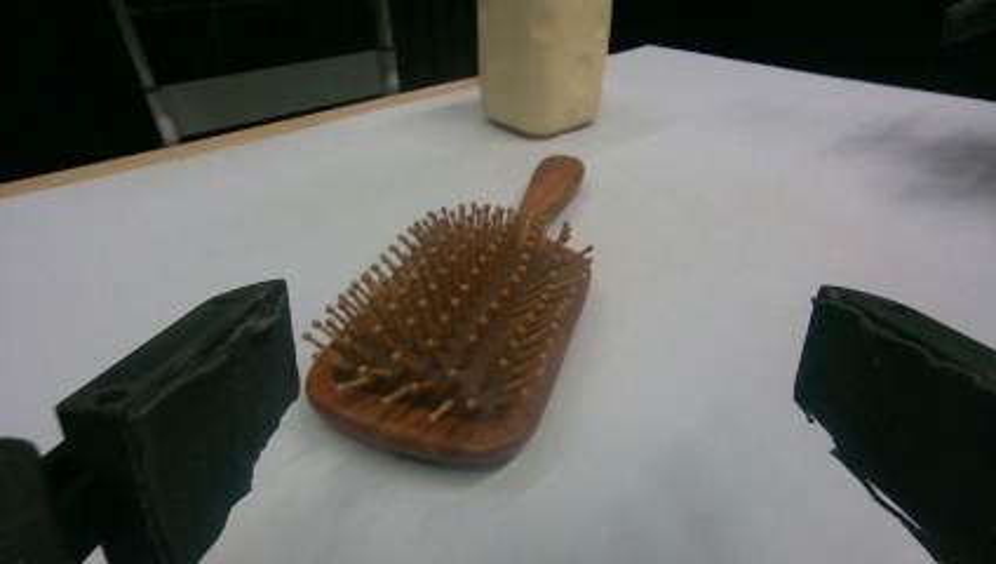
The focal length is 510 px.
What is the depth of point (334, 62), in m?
1.705
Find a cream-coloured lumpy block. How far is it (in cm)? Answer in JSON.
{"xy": [541, 36], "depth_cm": 36.0}
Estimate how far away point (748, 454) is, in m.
0.170
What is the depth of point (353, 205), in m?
0.320
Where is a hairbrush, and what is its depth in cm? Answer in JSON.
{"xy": [440, 337], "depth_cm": 16.9}
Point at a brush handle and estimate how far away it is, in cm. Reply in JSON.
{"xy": [557, 175], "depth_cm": 31.1}
